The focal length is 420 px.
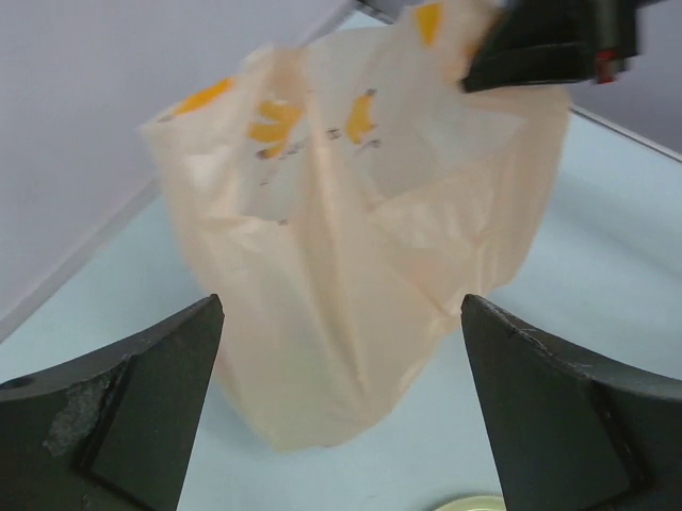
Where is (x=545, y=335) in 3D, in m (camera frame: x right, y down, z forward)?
(0.051, 0.022, 0.104)

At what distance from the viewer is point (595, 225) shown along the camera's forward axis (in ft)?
1.76

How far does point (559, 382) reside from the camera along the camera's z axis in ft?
0.27

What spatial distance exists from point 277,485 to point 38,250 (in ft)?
1.28

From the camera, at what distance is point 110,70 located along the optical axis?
0.45 meters

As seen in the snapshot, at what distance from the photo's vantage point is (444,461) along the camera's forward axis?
16.76 inches

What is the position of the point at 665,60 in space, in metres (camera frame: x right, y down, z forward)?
(0.420, -0.247, 0.542)

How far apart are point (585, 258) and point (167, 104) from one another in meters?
0.57

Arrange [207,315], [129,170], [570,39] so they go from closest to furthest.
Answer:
[207,315]
[570,39]
[129,170]

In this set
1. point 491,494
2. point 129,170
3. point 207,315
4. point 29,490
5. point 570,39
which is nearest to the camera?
point 29,490

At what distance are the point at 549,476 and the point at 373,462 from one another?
38.0cm

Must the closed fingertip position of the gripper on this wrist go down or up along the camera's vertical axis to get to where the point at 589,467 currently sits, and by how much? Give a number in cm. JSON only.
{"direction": "down", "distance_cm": 2.1}

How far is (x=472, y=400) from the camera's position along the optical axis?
1.477 feet

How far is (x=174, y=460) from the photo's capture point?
0.11 meters

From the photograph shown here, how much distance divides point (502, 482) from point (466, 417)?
0.36m

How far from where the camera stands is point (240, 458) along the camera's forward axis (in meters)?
0.43

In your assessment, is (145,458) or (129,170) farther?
(129,170)

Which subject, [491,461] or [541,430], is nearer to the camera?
[541,430]

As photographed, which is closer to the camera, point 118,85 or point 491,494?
point 491,494

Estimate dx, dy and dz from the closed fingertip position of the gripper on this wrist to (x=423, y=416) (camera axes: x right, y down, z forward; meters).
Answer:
(0.088, 0.161, 0.295)

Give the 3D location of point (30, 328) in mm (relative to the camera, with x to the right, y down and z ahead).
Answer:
(-375, 95, 494)

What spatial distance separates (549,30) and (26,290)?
0.60 m

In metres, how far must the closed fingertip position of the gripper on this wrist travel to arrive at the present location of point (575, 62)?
0.19

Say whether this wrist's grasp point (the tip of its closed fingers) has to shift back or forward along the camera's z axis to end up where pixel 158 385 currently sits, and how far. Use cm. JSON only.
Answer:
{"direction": "back", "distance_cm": 4.9}

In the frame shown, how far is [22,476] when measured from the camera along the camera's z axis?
0.06m

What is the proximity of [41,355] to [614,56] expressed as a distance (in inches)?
23.60

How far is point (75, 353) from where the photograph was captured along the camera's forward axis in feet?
1.57
